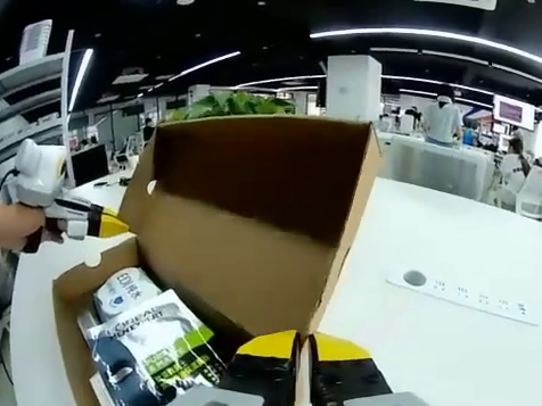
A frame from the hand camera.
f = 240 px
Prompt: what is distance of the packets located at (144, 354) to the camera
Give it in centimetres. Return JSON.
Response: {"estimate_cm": 15.5}

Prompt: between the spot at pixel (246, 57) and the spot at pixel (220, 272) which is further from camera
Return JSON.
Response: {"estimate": "spot at pixel (246, 57)"}

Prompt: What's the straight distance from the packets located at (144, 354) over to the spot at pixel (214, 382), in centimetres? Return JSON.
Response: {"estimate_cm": 6.8}

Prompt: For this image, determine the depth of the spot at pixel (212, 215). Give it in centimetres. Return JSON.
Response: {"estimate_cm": 22.5}

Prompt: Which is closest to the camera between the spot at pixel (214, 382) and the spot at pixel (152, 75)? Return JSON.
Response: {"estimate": "spot at pixel (214, 382)"}

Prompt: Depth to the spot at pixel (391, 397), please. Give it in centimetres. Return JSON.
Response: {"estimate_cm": 4.7}

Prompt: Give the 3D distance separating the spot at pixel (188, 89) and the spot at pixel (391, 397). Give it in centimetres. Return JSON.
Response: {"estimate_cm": 713.7}

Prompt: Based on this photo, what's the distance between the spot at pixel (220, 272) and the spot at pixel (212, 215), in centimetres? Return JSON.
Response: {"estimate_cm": 5.6}

